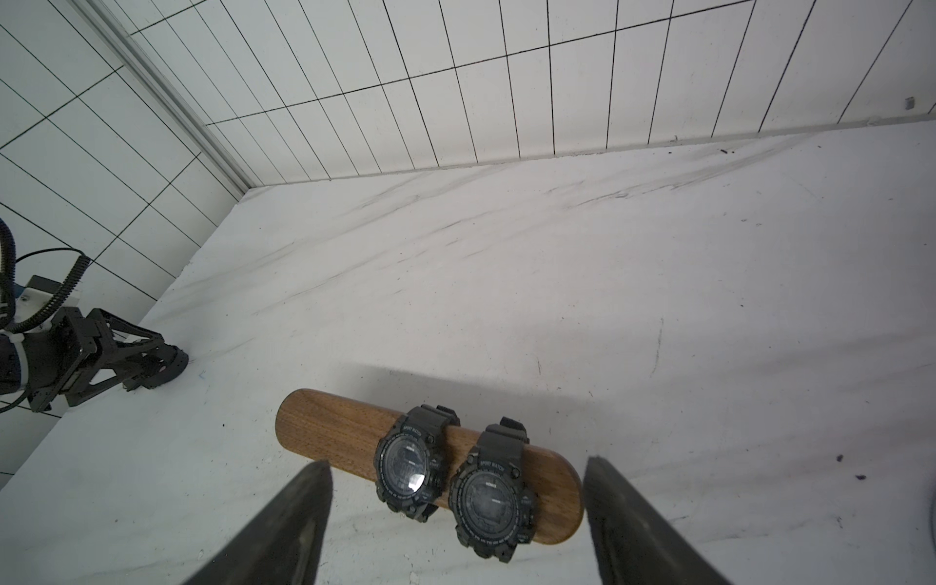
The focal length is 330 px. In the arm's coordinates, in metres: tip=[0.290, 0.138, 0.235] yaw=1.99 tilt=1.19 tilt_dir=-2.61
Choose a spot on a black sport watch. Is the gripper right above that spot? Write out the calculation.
Black sport watch: pixel (492, 502)
Going straight down, the gripper lands at: (515, 535)
Error right in the picture ~ -0.011 m
Error up in the picture ~ 0.016 m
Picture right, in the arm's axes = (cos(yaw), sin(yaw)) = (cos(1.99), sin(1.99)) = (-0.407, 0.913)
Picture up, in the arm's axes = (-sin(yaw), cos(yaw)) = (-0.913, -0.407)
Move = error right * picture right + error up * picture up = -0.011 * (-0.407, 0.913) + 0.016 * (-0.913, -0.407) = (-0.010, -0.017) m
Goal = tip + move = (0.290, 0.138) + (-0.010, -0.017) = (0.280, 0.121) m
Distance to move = sqrt((-0.010)**2 + (-0.017)**2) = 0.01972 m
Lined up (within 0.02 m)? 0.01972 < 0.02, so yes
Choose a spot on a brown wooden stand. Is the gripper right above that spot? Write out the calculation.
Brown wooden stand: pixel (329, 427)
Going straight down, the gripper lands at: (515, 535)
Error right in the picture ~ -0.147 m
Error up in the picture ~ 0.074 m
Picture right, in the arm's axes = (cos(yaw), sin(yaw)) = (cos(1.99), sin(1.99)) = (-0.407, 0.913)
Picture up, in the arm's axes = (-sin(yaw), cos(yaw)) = (-0.913, -0.407)
Move = error right * picture right + error up * picture up = -0.147 * (-0.407, 0.913) + 0.074 * (-0.913, -0.407) = (-0.008, -0.164) m
Goal = tip + move = (0.290, 0.138) + (-0.008, -0.164) = (0.282, -0.026) m
Distance to move = sqrt((-0.008)**2 + (-0.164)**2) = 0.164 m
Lined up (within 0.02 m)? 0.164 >= 0.02, so no
